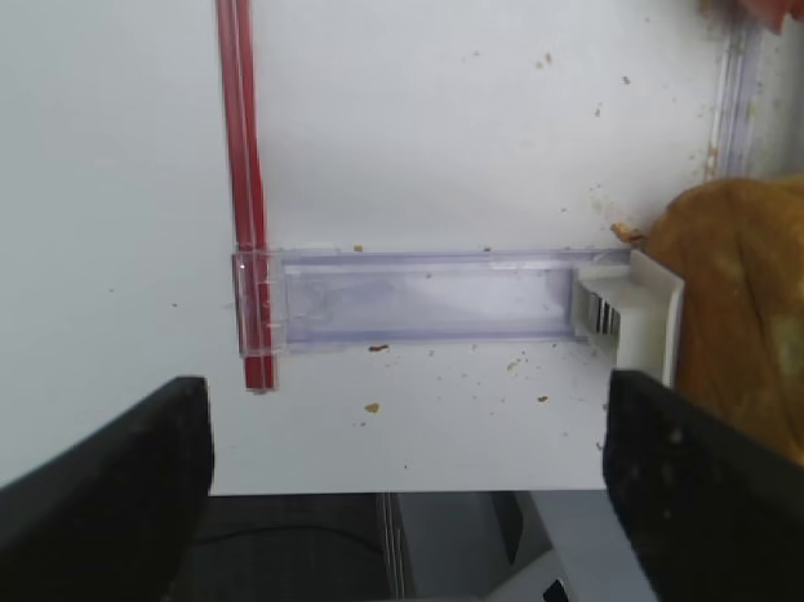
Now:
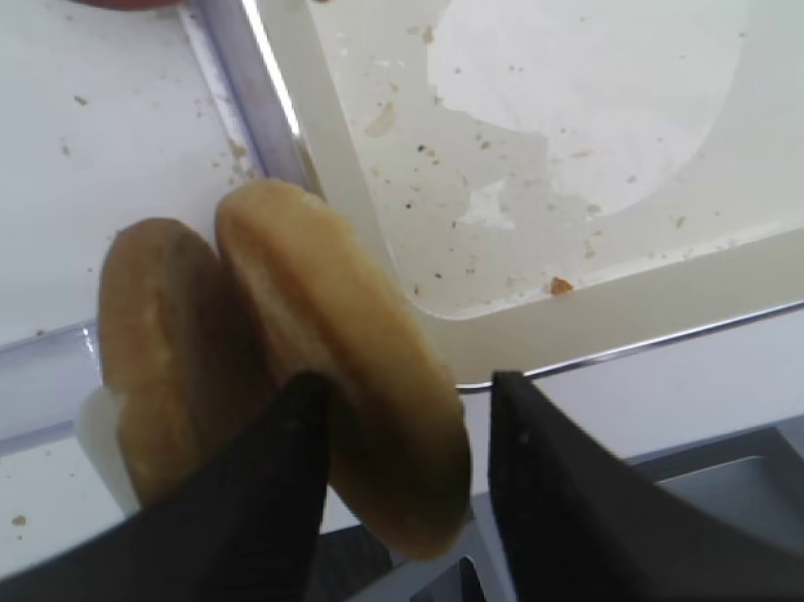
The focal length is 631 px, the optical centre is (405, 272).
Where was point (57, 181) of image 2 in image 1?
[573, 134]
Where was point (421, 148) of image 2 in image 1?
out of view
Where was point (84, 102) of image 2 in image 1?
[628, 82]
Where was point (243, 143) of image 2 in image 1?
[718, 147]
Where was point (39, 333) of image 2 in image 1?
[486, 249]
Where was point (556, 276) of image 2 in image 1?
out of view
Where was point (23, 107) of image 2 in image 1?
[581, 73]
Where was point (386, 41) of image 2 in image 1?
out of view
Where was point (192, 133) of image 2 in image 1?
[688, 128]
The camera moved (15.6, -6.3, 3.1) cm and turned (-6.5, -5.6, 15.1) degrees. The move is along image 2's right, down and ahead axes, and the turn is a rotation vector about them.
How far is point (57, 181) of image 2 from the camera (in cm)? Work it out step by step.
Same point in image 1: (573, 134)
Lens distortion: small
Without the rotation = (573, 134) rotated by (6.5, 5.6, -15.1) degrees = (593, 2)
Shift in x = 593 - 57 = 536 px
Pixels from centre = 593 - 405 = 188 px
Depth = (focal length * move right - pixels from centre * move ahead) / shift = (631 * 15.6 - 188 * 3.1) / 536 = (9843.6 - 582.8) / 536 = 9260.8 / 536 = 17.3 cm
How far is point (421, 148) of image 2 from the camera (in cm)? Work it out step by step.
Same point in image 1: out of view, so can't triangulate
Depth: about 17.3 cm
